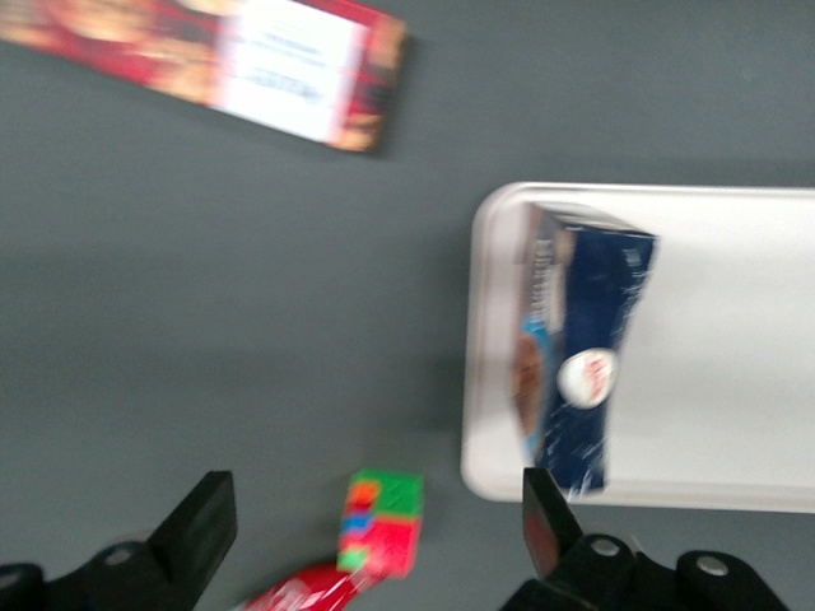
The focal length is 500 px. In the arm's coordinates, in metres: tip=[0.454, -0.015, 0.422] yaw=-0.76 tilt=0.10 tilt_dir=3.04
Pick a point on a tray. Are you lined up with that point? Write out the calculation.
Tray: at (726, 383)
Where the gripper would land: (413, 327)
Offset right in the picture ≈ 0.221 m
Offset up in the picture ≈ -0.044 m
Picture right, in the arm's axes = (cos(yaw), sin(yaw)) = (cos(-0.76), sin(-0.76)) = (0.725, -0.689)
Picture up, in the arm's axes = (-sin(yaw), cos(yaw)) = (0.689, 0.725)
Move = offset right * picture right + offset up * picture up = 0.221 * (0.725, -0.689) + (-0.044) * (0.689, 0.725) = (0.130, -0.184) m
Target = tip + move = (0.454, -0.015) + (0.130, -0.184) = (0.584, -0.199) m
Length of the move = sqrt(0.130^2 + (-0.184)^2) = 0.225 m
Lined up (within 0.02 m)? 0.225 >= 0.02, so no
